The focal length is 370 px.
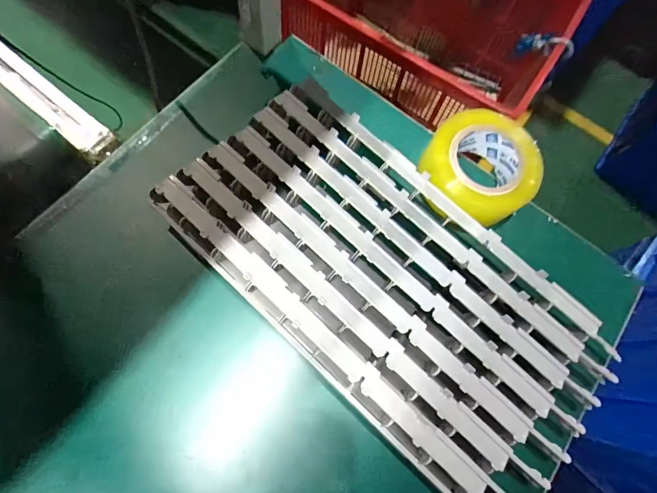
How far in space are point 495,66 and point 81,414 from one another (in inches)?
63.61

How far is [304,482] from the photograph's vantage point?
0.377 m

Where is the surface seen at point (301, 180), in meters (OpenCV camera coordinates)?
(-0.029, -0.071, 0.397)

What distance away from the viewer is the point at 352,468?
36.9 centimetres

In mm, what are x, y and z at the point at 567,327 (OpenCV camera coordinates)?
(244, 83, 377)

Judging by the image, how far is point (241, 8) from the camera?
0.444 metres

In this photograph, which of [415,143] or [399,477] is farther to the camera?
[415,143]

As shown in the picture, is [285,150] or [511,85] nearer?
[285,150]

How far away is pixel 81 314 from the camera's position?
15.21 inches

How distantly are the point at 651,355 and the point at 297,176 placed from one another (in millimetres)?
665

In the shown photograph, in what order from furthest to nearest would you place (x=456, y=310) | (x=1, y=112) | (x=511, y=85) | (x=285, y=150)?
(x=511, y=85) → (x=1, y=112) → (x=285, y=150) → (x=456, y=310)

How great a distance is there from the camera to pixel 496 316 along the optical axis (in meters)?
0.372

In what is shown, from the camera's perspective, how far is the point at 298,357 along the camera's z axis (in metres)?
0.403

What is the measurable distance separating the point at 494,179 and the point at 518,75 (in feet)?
3.780

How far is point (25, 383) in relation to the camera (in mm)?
350

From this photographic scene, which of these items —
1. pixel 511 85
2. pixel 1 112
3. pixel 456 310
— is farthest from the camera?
pixel 511 85

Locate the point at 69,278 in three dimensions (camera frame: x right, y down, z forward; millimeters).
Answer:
(-273, 34, 390)

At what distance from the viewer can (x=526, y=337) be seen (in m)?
0.368

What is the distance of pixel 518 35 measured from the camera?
49.70 inches

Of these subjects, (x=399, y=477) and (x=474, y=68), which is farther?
(x=474, y=68)

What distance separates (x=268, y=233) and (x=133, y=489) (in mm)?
282

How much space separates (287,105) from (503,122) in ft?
0.842

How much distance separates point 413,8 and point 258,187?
151.0 cm
